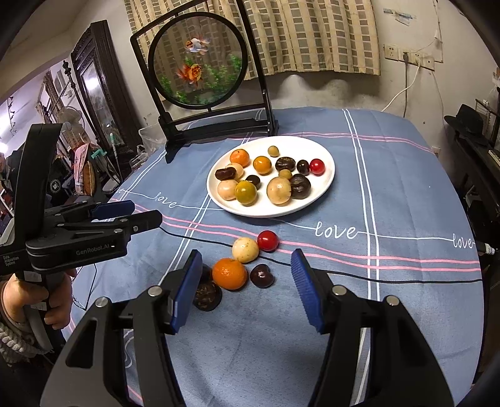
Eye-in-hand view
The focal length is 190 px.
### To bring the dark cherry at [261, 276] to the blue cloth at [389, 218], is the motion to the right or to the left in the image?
right

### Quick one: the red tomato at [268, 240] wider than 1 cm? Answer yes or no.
yes

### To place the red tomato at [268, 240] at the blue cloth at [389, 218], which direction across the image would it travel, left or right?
right

